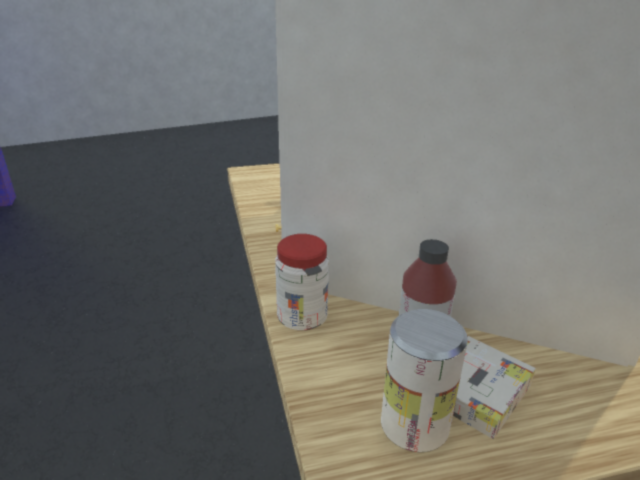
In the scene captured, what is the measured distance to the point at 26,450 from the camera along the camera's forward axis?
1.309 meters

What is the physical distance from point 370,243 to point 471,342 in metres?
0.162

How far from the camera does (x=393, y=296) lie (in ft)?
2.204

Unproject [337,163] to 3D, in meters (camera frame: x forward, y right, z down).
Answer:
(0.612, 0.020, -0.087)

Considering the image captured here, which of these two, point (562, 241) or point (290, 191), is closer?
point (562, 241)

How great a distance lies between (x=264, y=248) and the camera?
31.77 inches

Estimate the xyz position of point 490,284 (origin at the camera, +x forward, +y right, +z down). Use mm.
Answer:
(614, 195, 51)

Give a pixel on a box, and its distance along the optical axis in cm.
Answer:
(490, 387), 53.4 cm

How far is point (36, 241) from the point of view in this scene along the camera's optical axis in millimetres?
2161

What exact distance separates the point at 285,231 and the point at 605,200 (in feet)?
1.198

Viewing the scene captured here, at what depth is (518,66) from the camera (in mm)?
496

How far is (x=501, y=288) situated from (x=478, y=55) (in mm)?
259

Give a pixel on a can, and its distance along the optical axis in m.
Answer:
(422,379), 0.448 m

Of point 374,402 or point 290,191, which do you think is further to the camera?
point 290,191

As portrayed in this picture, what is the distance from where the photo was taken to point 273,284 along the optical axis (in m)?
0.727

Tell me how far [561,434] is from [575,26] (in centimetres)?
37.7

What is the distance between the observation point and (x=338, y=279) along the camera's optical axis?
69.1 centimetres

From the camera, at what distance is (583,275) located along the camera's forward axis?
0.568 m

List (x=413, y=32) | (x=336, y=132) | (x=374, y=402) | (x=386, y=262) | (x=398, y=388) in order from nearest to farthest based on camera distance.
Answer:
(x=398, y=388), (x=413, y=32), (x=374, y=402), (x=336, y=132), (x=386, y=262)
